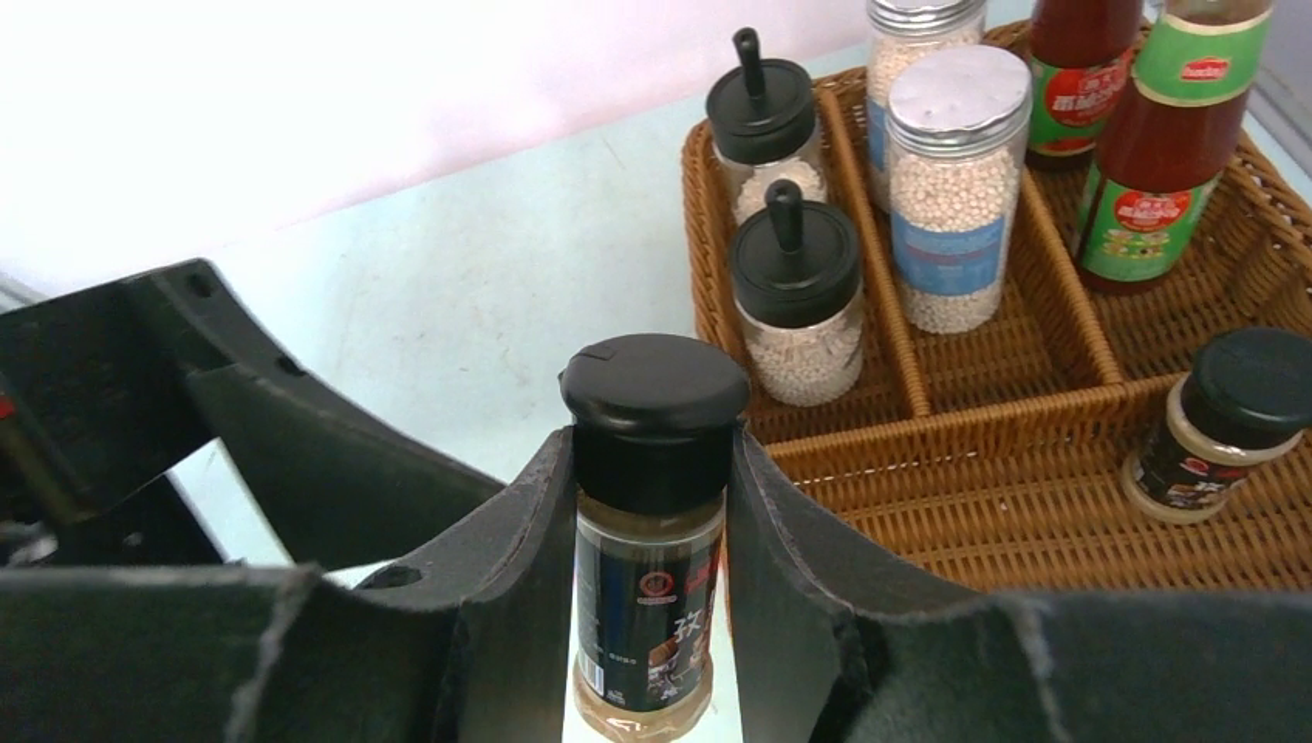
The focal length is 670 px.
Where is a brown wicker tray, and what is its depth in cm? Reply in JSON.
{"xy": [963, 455], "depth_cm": 33.6}
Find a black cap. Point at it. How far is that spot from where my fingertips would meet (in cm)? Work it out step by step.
Where the fingertips would meet: at (654, 447), depth ≈ 14.9 cm
Black cap: at (763, 99), depth ≈ 37.4 cm
Ahead = object depth − fingertip depth = 37.4 − 14.9 = 22.5 cm
Right of the fingertips ≈ 5.9 cm
Down from the fingertips ≈ -17.0 cm
Total distance = √(ahead² + right² + down²) = √(22.5² + 5.9² + (-17.0)²) = 28.8 cm
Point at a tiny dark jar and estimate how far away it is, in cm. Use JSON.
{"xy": [1236, 421], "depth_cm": 22.9}
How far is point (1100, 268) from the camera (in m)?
0.358
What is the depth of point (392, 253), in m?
0.610
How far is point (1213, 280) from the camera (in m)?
0.358
